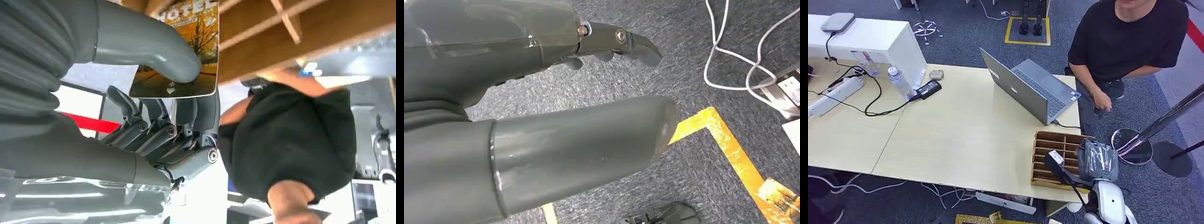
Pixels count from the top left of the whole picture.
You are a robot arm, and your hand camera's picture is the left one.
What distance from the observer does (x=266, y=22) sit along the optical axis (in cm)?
13.7

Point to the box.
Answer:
(298, 41)

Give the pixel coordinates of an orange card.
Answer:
[208, 44]
